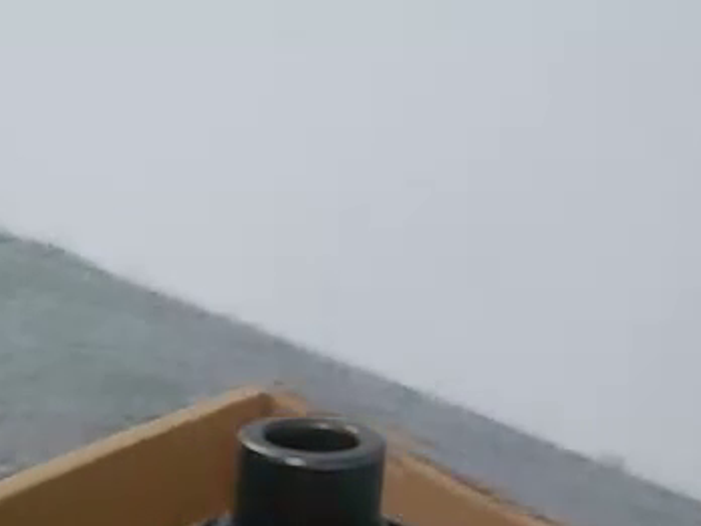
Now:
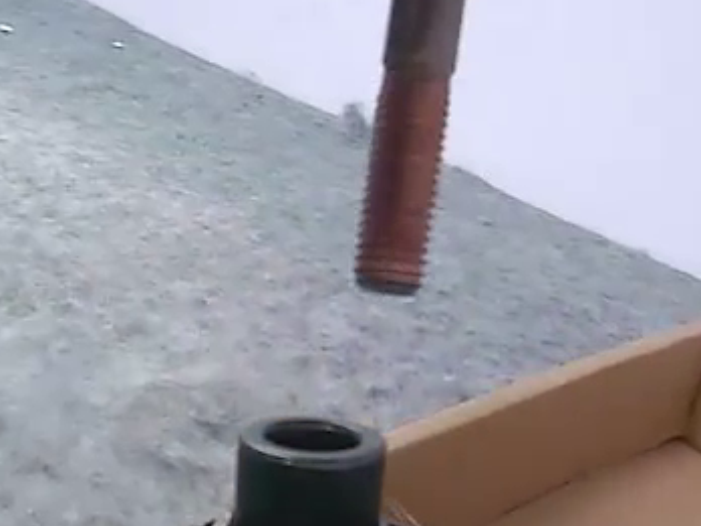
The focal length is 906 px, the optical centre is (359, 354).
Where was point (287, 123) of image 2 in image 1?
out of view
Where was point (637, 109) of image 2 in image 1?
[219, 184]
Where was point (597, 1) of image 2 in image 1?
[168, 81]
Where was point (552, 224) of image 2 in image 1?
[152, 297]
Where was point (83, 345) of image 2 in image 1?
out of view
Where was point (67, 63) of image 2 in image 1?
out of view
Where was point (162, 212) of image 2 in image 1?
out of view
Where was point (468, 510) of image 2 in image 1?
out of view
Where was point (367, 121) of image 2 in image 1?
out of view
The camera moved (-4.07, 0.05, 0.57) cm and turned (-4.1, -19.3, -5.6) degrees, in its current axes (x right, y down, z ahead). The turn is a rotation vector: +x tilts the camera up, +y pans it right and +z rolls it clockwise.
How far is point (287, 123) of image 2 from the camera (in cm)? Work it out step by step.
Same point in image 1: out of view, so can't triangulate
Depth ≈ 50.8 cm
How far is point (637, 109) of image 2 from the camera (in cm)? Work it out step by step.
Same point in image 1: (219, 184)
Lens distortion: small
Corrected for the turn = (219, 184) rotated by (4.1, 19.3, 5.6) degrees = (548, 116)
Parallax in x = 548 - 637 = -89 px
Pixels from centre = 548 - 359 = 189 px
Depth = (focal length · move right - pixels from centre · move ahead) / parallax = (906 · (-4.07) - 189 · 0.57) / (-89) = (-3687.42 - 107.73) / (-89) = -3795.15 / (-89) = 42.6 cm
